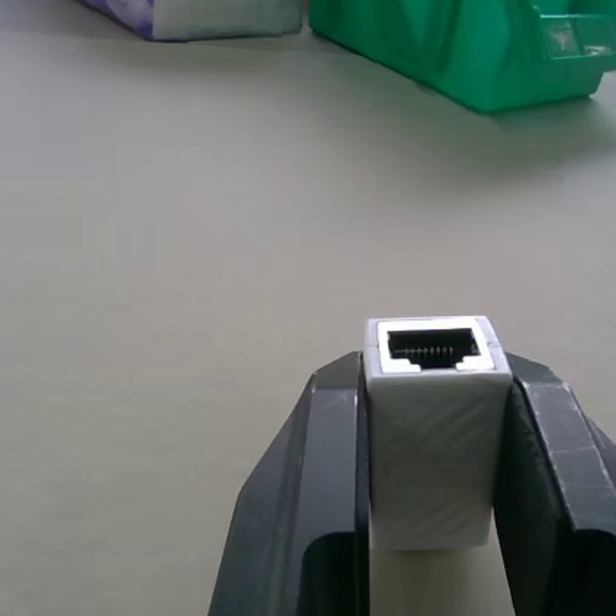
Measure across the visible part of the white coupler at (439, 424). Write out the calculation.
Physical size ≈ 3.8 cm
Edges: (436, 316), (443, 548)
Size in the image = √((443 − 436)² + (548 − 316)²) = 232 px
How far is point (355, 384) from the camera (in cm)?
7.9
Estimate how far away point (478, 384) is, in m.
0.080
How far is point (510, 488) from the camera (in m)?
0.079
